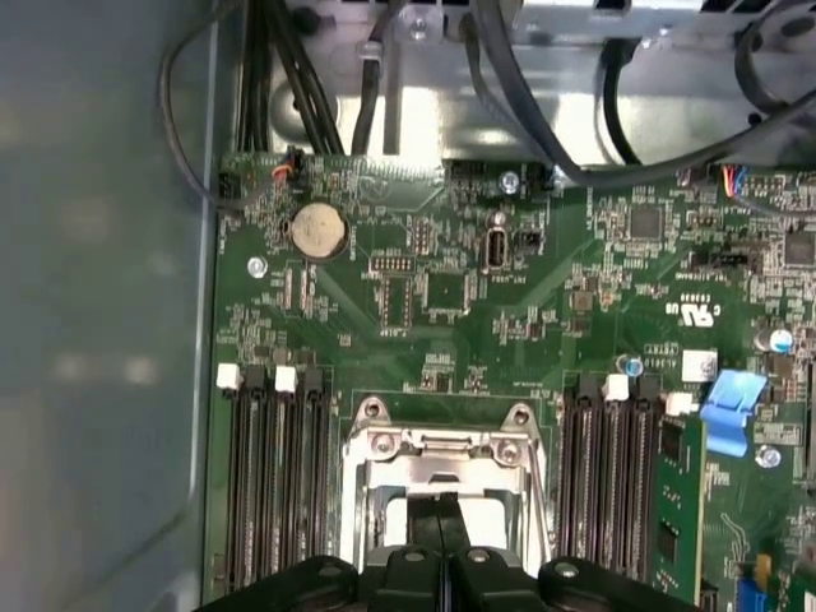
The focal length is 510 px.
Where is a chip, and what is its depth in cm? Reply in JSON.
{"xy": [644, 219], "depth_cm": 19.0}
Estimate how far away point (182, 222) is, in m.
0.172
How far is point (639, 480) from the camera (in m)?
0.184
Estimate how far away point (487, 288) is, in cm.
19.1
